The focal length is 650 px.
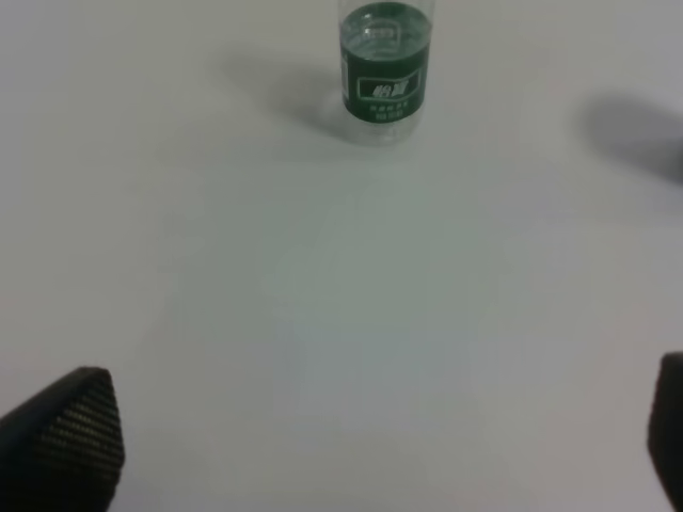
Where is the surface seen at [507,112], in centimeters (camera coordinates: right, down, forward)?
(12.1, -11.1, 49.1)

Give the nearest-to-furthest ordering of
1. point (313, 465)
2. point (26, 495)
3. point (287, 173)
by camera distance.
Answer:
point (26, 495)
point (313, 465)
point (287, 173)

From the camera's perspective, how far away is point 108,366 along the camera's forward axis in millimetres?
360

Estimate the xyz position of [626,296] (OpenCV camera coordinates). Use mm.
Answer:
(168, 22, 392)

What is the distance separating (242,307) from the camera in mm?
386

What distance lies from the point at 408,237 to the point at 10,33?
15.65 inches

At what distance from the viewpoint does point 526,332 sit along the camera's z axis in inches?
14.83

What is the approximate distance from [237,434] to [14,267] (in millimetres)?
184

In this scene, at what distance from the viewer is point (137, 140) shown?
1.559ft

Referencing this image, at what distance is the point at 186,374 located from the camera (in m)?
0.36

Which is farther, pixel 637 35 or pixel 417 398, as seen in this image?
pixel 637 35

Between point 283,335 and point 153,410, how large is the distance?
26.9 centimetres

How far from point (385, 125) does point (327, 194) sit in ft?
0.21

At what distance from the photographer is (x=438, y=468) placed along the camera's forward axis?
1.070 ft

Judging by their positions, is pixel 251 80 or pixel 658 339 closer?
pixel 658 339

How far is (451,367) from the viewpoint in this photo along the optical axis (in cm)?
36.2

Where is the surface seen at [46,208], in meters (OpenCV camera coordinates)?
(-0.199, -0.034, 0.433)

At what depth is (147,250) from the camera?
0.41m

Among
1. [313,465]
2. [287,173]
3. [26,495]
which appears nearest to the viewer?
[26,495]

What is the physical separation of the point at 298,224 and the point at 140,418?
329 mm

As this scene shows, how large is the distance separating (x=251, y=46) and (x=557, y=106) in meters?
0.25

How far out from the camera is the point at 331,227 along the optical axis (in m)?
0.42
